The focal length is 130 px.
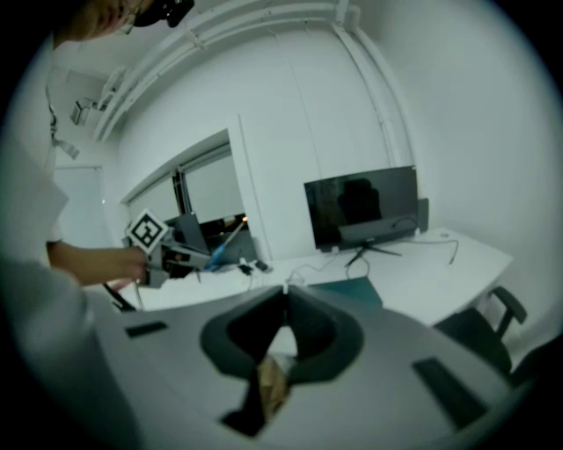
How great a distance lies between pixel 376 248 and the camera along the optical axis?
692 millimetres

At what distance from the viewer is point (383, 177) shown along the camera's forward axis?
0.547 m

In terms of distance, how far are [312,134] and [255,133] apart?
1.299ft

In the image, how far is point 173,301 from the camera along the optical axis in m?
0.568

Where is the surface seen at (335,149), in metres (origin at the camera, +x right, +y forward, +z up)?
(0.332, 0.787, 0.474)

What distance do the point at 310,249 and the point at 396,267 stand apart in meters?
0.550

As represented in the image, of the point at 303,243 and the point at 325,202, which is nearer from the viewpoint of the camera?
the point at 325,202

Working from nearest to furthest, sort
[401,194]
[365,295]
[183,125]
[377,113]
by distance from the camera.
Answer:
[365,295] → [401,194] → [377,113] → [183,125]

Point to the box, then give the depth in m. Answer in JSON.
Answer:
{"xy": [347, 289], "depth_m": 0.411}

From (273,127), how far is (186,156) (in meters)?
0.860

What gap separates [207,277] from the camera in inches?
32.29

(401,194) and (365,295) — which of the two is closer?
(365,295)

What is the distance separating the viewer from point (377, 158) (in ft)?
2.480

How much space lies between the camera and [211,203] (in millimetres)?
1152

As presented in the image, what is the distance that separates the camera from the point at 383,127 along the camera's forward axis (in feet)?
2.218

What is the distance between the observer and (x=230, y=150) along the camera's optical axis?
103.3 cm

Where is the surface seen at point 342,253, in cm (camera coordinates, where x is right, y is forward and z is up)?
(36.0, 78.7, -20.2)

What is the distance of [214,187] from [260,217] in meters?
0.587
